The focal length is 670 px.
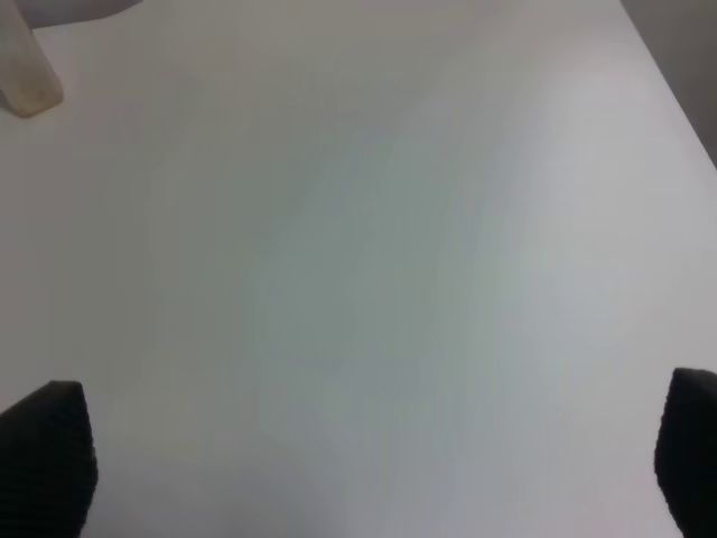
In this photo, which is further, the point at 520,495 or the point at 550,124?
the point at 550,124

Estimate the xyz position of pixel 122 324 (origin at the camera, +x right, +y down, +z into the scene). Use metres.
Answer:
(-0.132, 0.029, 0.383)

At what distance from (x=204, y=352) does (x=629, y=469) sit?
0.219 metres

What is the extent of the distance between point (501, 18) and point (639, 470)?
375mm

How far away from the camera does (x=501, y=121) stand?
467 mm

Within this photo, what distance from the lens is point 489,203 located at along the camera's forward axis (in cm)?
42.0

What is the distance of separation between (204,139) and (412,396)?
0.249 metres

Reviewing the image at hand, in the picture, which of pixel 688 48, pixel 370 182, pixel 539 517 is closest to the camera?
pixel 539 517

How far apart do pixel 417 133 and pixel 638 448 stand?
0.249m

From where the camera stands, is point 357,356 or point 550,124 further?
point 550,124

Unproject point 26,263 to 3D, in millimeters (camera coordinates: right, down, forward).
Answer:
(-202, -6, 417)

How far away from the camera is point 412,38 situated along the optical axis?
0.538m

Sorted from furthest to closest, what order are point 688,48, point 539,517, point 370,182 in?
point 688,48, point 370,182, point 539,517

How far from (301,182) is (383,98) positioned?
101 millimetres

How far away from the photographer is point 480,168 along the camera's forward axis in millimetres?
440

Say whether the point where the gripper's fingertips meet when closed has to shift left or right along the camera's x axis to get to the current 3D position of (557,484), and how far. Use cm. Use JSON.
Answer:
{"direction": "right", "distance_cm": 8.7}

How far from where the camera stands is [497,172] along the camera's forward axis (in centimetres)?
43.7

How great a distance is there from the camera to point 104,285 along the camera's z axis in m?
0.402

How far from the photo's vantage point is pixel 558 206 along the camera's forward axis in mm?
414

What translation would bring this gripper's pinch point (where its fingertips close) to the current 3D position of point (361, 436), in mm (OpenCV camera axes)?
(-2, 49, 211)

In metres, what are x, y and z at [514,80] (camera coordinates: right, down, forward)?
(0.115, -0.140, 0.494)

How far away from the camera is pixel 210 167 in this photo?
460mm

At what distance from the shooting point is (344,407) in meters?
0.340

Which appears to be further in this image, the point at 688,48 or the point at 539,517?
the point at 688,48

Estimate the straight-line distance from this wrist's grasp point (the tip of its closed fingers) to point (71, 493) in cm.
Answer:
5.2

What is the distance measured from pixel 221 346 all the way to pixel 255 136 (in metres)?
0.175

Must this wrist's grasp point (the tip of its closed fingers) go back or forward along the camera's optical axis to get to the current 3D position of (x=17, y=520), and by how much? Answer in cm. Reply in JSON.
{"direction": "back", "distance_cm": 2.4}
